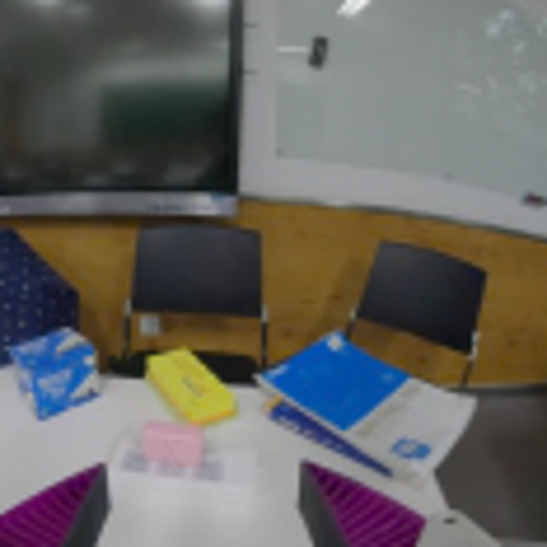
Prompt: closest to cam between pixel column 483, row 352 and pixel column 474, row 179? Reply in plain English.
Response: Of pixel column 483, row 352 and pixel column 474, row 179, the one in front from the camera's view is pixel column 474, row 179.

Prompt: If I'm looking through this camera, how far away is pixel column 30, row 460? A rough figure will do. Reply in plain English.
Response: The z-distance from the camera to pixel column 30, row 460 is 0.5 metres.

Prompt: Tell me the distance between the camera and pixel column 395, row 184. A rough figure will do. Reply in plain English.
Response: From the lens, pixel column 395, row 184 is about 1.8 metres away.

Prompt: Say the depth of pixel column 189, row 189. A rough figure will do. Reply in plain English.
Response: Pixel column 189, row 189 sits 1.6 metres from the camera.

Prompt: how far away is pixel column 516, row 212 from the camera in this shot
A rough figure will do. Reply in plain English.
Response: Looking through the camera, pixel column 516, row 212 is about 1.9 metres away.

